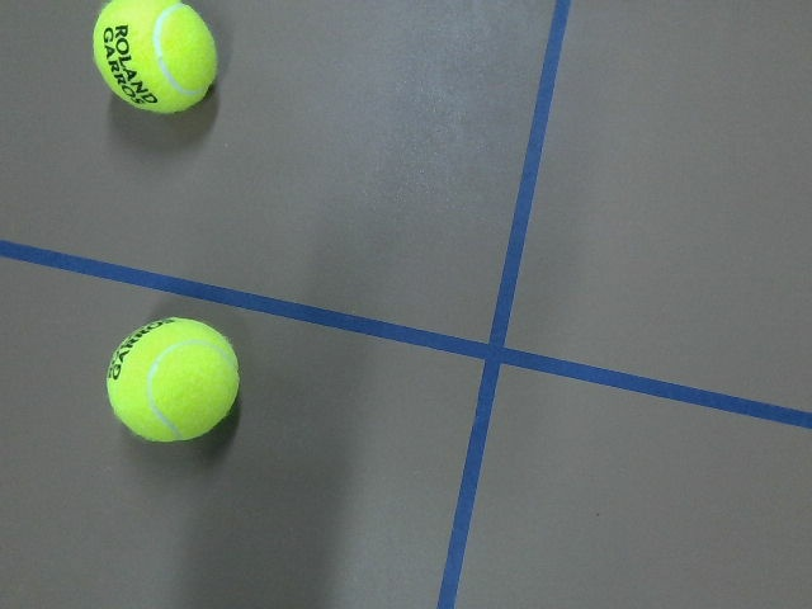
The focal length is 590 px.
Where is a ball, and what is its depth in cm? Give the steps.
Position in the image: (173, 377)
Opposite edges: (107, 379), (237, 379)
Size in pixels = 237 - 107 = 130 px
True size ~ 6.6 cm
Distance = focal length * true size / size in pixels = 590 * 6.6 / 130 = 30.0 cm
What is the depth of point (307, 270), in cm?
37.5
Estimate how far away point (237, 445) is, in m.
0.361
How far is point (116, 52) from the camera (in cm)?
32.5
